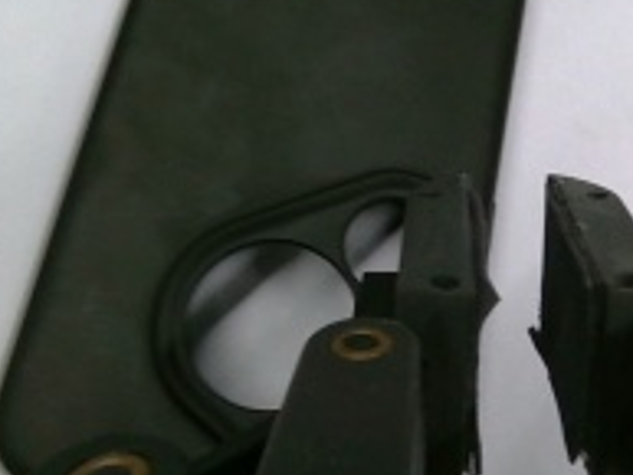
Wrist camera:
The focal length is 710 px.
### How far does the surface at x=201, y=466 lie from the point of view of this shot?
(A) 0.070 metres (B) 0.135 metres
A

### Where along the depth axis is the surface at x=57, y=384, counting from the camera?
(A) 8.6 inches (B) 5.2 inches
B

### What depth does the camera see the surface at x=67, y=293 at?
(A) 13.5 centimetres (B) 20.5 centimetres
A

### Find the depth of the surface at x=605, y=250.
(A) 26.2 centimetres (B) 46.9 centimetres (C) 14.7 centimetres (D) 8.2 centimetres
D

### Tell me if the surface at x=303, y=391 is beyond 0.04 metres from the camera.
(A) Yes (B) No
A

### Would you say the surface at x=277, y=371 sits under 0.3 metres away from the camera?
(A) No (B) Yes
B

